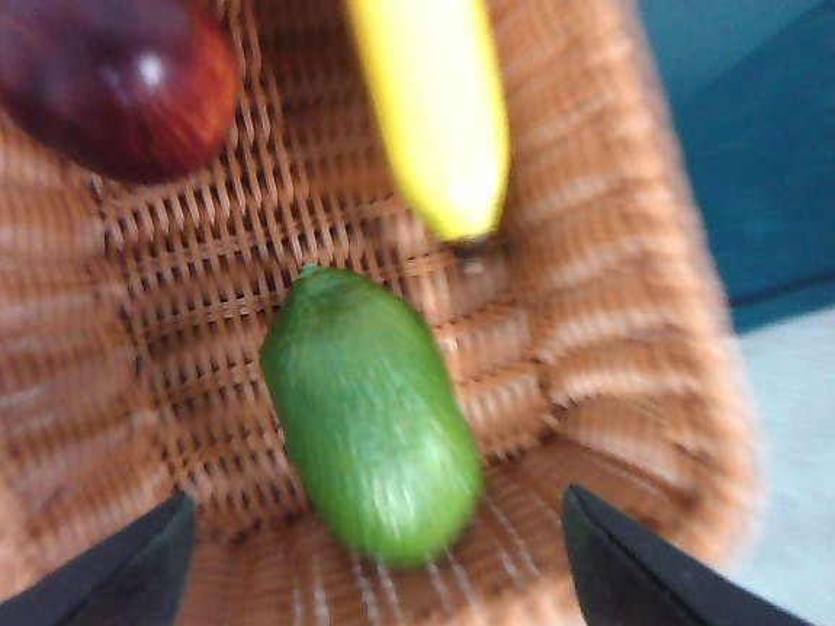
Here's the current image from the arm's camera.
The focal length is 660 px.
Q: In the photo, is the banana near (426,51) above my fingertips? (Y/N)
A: Y
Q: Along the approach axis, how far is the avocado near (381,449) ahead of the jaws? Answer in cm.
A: 3.8 cm
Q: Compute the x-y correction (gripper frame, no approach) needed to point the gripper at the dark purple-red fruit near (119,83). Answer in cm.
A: 6.6 cm to the left, 7.5 cm up
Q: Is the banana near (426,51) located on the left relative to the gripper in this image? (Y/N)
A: N
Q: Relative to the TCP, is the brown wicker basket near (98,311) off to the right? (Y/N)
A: N
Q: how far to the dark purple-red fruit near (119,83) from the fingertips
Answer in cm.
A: 12.3 cm
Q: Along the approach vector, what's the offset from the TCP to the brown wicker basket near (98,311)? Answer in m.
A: 0.091 m
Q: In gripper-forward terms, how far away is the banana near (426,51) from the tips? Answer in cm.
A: 9.4 cm
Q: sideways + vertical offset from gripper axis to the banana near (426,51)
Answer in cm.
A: 1.1 cm to the right, 8.4 cm up
